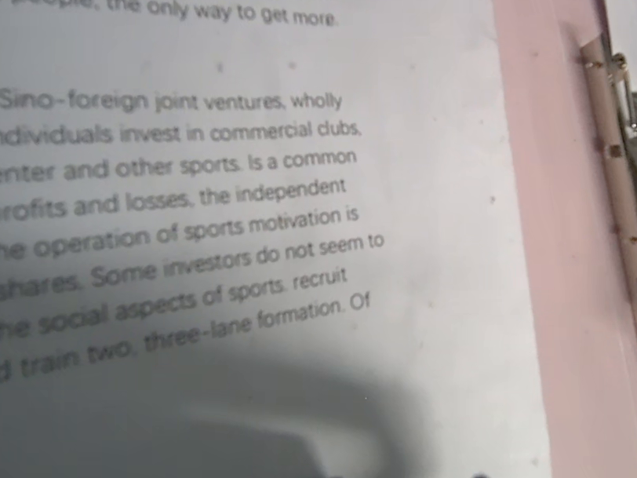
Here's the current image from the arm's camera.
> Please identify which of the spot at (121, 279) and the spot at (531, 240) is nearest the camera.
The spot at (121, 279), it seems.
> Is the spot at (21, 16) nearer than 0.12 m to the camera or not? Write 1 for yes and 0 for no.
1
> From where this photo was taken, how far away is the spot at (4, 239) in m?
Roughly 0.089 m.
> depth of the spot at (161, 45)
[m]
It's roughly 0.101 m from the lens.
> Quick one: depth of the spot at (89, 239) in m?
It's about 0.093 m away.
